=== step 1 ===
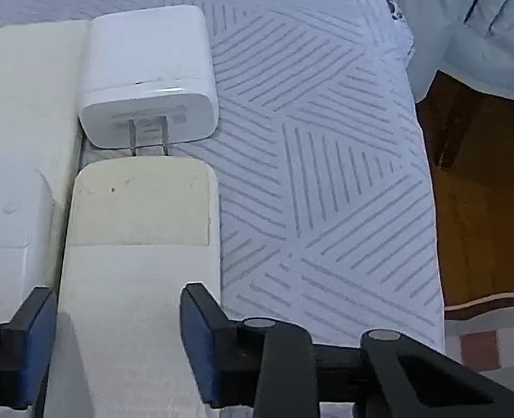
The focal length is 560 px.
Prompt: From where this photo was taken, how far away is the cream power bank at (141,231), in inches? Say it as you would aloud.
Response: seven inches

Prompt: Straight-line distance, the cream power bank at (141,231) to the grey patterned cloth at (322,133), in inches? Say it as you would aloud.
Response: four inches

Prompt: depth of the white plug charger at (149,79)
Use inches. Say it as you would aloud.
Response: eight inches

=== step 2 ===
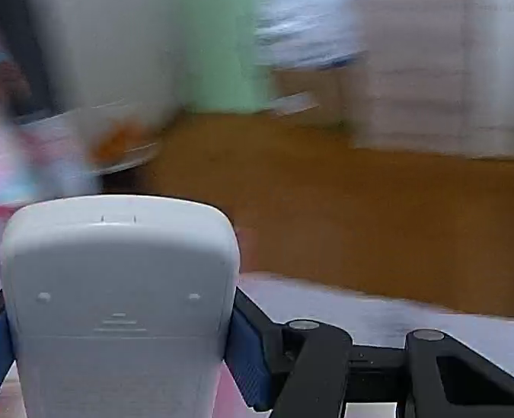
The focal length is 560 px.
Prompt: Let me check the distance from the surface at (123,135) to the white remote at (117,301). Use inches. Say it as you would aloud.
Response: sixty-six inches

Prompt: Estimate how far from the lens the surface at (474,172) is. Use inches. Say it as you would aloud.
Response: seventy-six inches

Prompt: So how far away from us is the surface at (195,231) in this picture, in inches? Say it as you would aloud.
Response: four inches

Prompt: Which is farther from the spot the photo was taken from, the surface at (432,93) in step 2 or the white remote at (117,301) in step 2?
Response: the surface at (432,93) in step 2

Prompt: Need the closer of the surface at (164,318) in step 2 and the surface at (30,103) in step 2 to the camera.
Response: the surface at (164,318) in step 2

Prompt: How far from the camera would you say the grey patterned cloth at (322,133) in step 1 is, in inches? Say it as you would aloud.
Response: nine inches

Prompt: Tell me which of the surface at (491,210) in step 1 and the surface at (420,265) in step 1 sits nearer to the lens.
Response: the surface at (420,265) in step 1

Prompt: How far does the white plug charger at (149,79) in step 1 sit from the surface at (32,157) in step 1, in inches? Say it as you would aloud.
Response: two inches

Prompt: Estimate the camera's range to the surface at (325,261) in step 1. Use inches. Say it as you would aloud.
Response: eight inches

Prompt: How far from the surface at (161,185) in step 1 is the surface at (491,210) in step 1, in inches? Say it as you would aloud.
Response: thirty-eight inches

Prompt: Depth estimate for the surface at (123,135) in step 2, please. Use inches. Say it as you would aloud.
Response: sixty-eight inches

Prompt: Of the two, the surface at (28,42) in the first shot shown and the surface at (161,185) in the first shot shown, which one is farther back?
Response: the surface at (28,42) in the first shot shown

